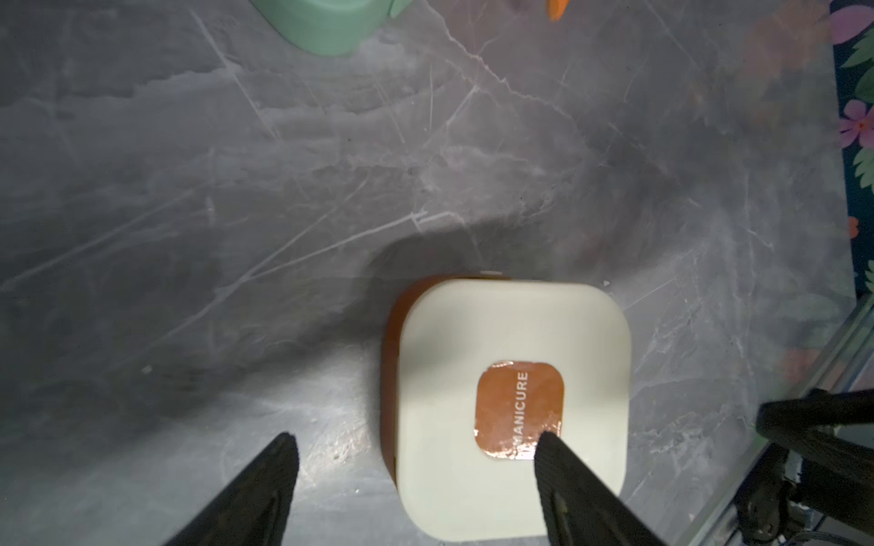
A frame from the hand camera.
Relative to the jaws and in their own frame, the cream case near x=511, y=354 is 3.5 cm right, 0.7 cm up and 3.3 cm forward.
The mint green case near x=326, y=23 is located 14.5 cm from the end effector's fingertips.
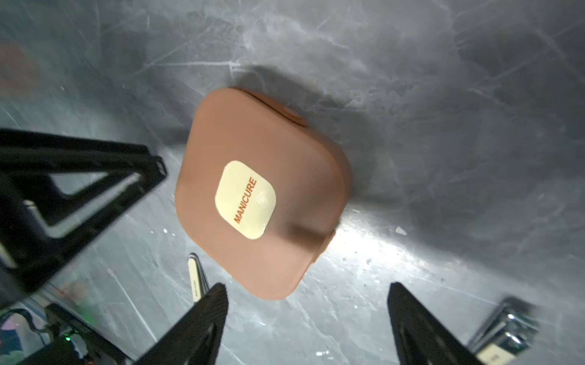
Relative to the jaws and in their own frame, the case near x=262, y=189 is 2.0 cm left, 3.3 cm up and 3.6 cm forward.
